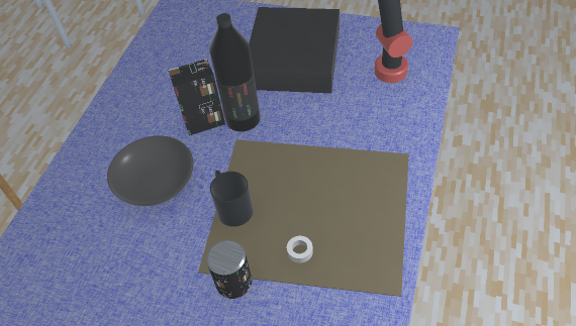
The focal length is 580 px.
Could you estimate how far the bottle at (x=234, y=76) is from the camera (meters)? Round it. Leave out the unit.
1.3
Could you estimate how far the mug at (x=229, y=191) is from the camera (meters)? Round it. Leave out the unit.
1.3
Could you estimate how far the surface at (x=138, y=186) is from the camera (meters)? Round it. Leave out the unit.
1.4
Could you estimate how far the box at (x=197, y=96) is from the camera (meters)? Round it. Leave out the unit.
1.4
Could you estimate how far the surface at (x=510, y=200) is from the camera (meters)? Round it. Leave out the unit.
2.0
